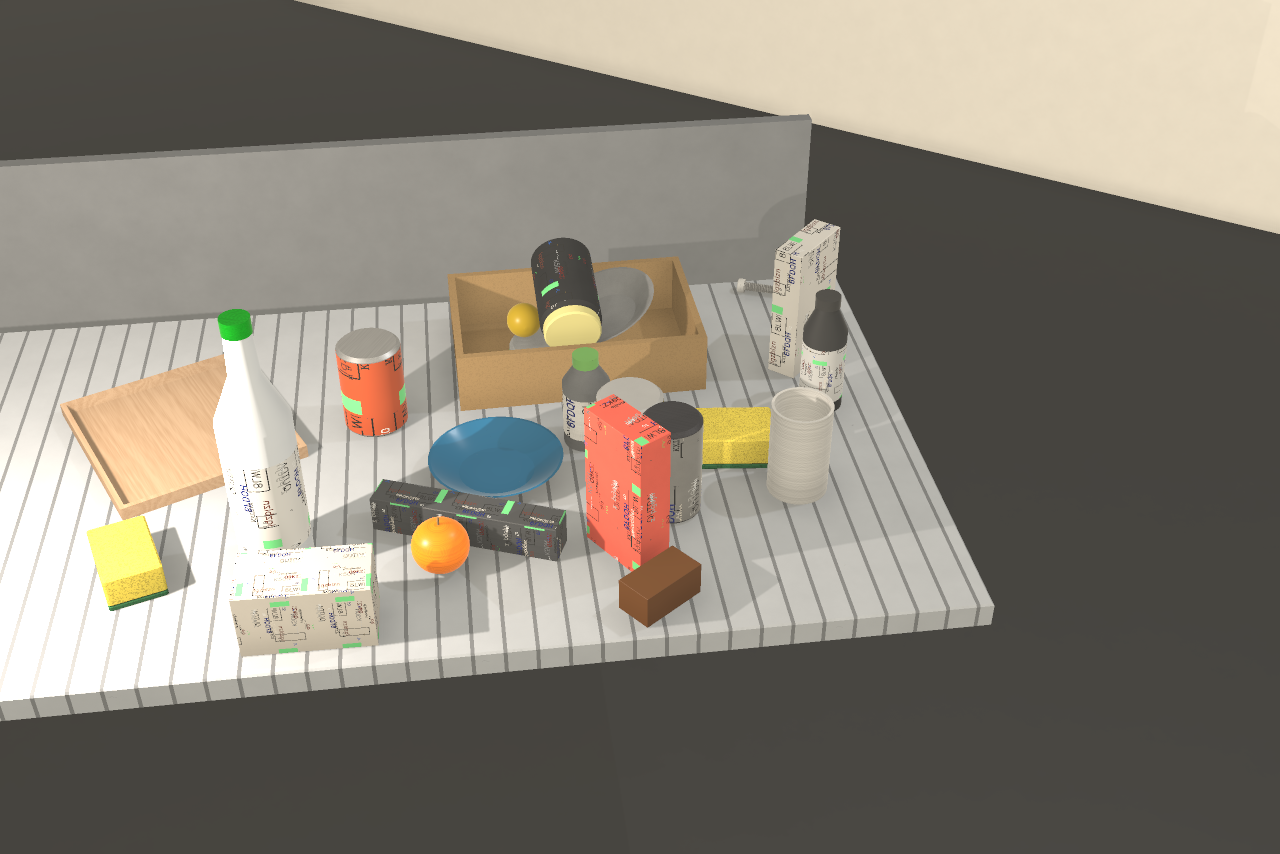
sensor-to-tray at (155,436) distance (feet)	5.7
Euclidean the tray at (155,436)–the bottle at (825,347) (feet)	2.6
camera depth of the bottle at (825,347) (feet)	5.7
viewer distance to the spot at pixel (594,250) (feet)	7.3
distance from the sponge at (127,563) to the spot at pixel (371,480) (feet)	0.9
